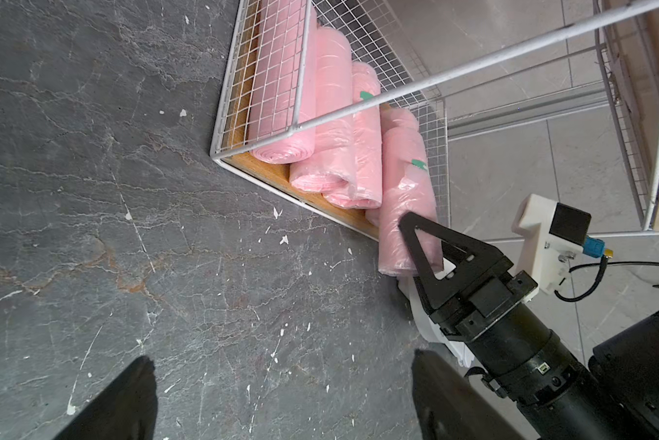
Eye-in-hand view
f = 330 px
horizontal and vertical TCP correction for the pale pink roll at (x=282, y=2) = left: 0cm; up: 10cm
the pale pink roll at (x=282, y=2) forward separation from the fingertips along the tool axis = 23cm
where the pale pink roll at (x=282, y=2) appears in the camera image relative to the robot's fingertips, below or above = above
